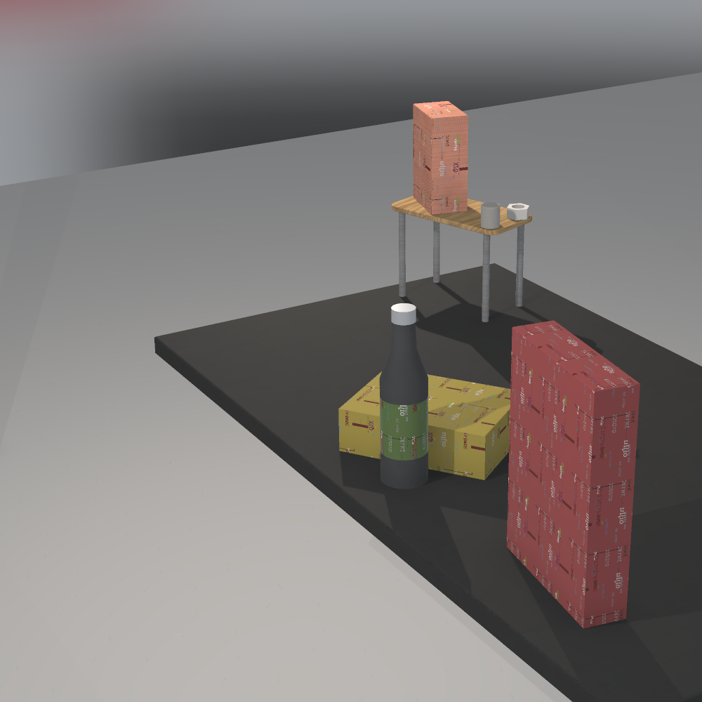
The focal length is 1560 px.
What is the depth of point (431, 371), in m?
2.288
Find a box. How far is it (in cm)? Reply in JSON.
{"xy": [452, 425], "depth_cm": 197.2}
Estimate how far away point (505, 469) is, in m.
1.993
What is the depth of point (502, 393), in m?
2.060
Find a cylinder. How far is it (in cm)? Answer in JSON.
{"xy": [490, 215], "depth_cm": 238.9}
